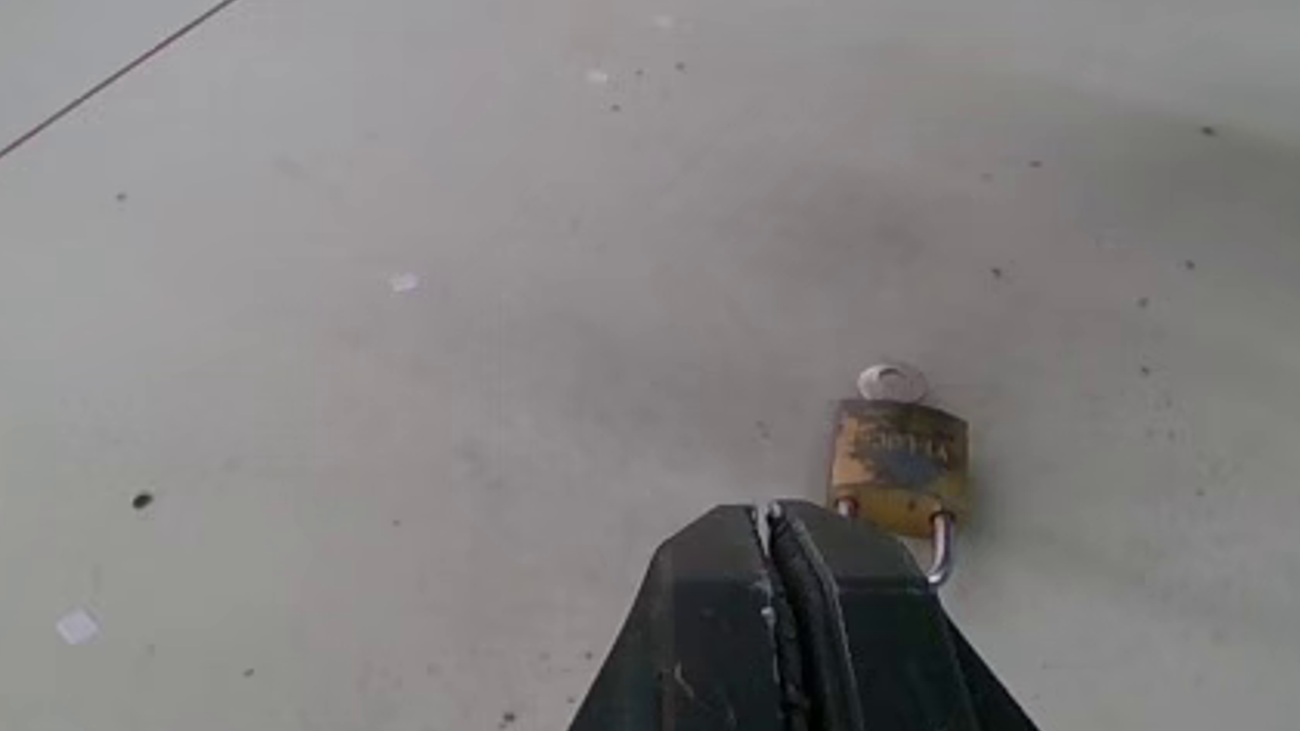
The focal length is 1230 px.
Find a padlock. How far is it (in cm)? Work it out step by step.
Location: (902, 453)
Edges: (831, 482), (970, 498)
Size in pixels = sqrt((970 - 831)^2 + (498 - 482)^2) = 140 px
Actual size: about 2.4 cm
Depth = focal length * actual size / size in pixels = 1230 * 2.4 / 140 = 21.1 cm
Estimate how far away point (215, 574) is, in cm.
19.4
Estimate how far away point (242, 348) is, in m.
0.230
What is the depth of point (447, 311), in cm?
24.2
